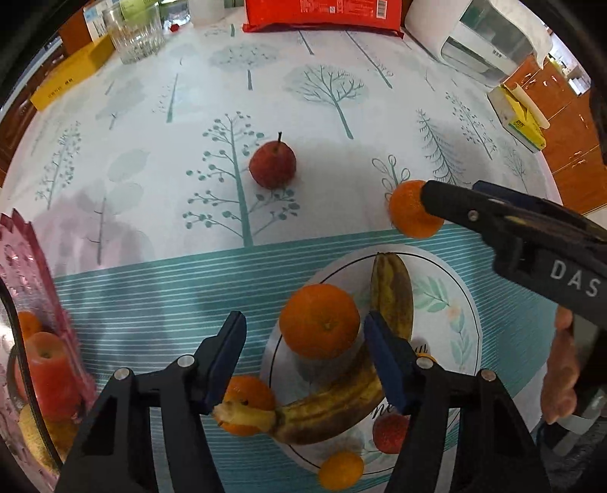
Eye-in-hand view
The direct distance between the orange at 320,321 and the plate at 465,303 works out to 149 mm.
The direct distance between pixel 202,248 and pixel 342,94 works out to 201 mm.
The direct distance between pixel 383,290 and pixel 216,186 works out to 136 mm.
The direct distance between pixel 113,247 and pixel 302,317 works out to 153 mm.
Between the orange at 320,321 and the plate at 465,303, the lens is nearest to the orange.
Pixel 383,290 is at a depth of 133 mm.
Seen from the camera, pixel 202,248 lies at a depth of 149 mm.
